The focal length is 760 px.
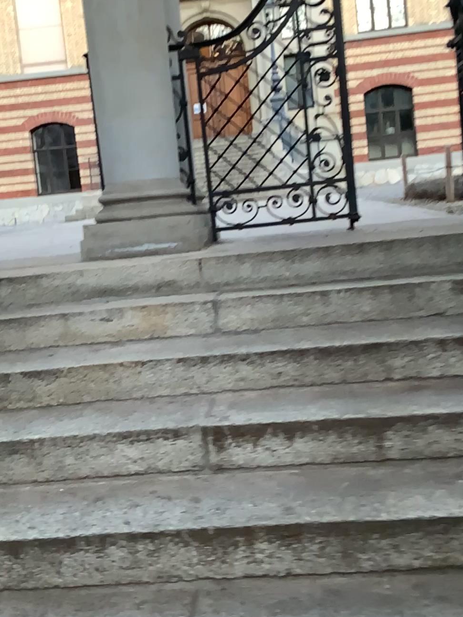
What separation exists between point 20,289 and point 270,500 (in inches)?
66.4

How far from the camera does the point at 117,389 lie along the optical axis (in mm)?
2459

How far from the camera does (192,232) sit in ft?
11.8

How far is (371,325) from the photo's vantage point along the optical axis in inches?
103

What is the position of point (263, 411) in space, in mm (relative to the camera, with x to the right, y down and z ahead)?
(94, 299, 2247)

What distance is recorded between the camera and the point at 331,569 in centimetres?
184

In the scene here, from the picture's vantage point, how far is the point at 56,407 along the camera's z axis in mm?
2425

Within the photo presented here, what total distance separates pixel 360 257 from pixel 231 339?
72 cm

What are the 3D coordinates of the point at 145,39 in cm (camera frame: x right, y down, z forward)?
(-41, -128, 352)

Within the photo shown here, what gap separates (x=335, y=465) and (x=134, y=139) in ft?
6.76

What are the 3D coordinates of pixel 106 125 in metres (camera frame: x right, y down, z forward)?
(-0.59, -0.87, 3.54)

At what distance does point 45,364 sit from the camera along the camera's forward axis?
2.60 m

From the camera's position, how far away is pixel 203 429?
222 centimetres

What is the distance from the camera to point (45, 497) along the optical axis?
6.84ft

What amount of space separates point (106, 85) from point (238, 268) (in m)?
1.13

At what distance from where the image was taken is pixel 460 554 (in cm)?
182
